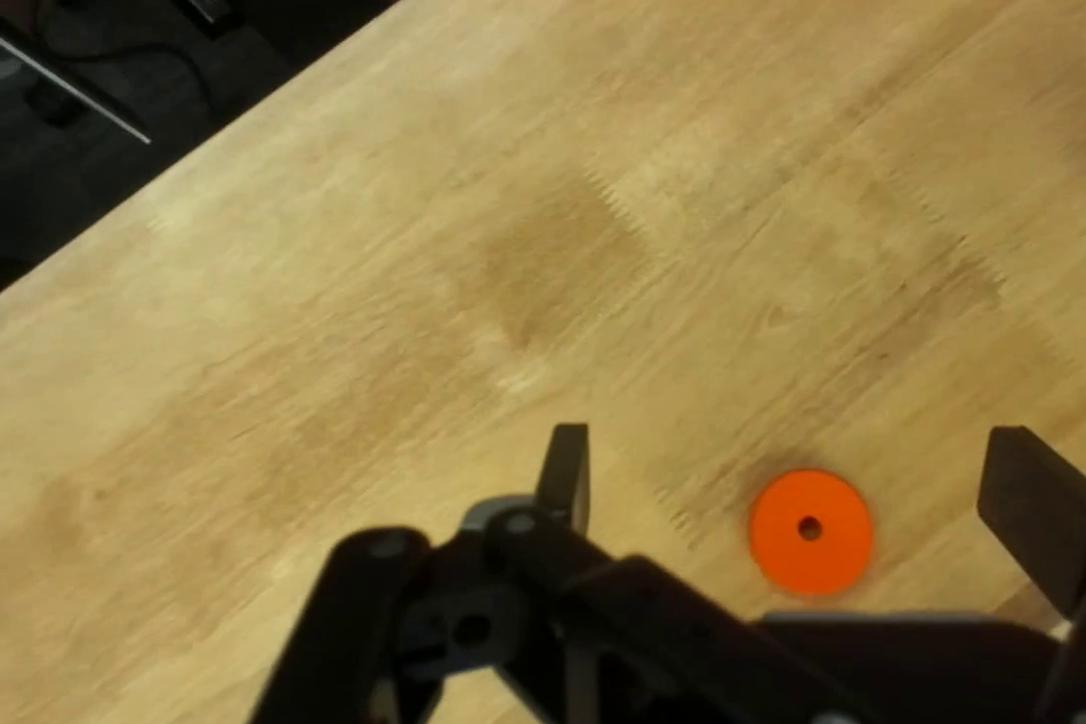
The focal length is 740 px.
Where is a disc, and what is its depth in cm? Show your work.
Pixel: (804, 561)
Edges: (747, 532), (874, 532)
Size in the image = 874 − 747 = 127 px
Actual size ≈ 3.8 cm
Distance = focal length × actual size / size in the image = 740 × 3.8 / 127 = 22.1 cm
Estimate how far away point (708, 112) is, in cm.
26.1
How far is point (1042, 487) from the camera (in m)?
0.14
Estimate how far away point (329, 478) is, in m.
0.24
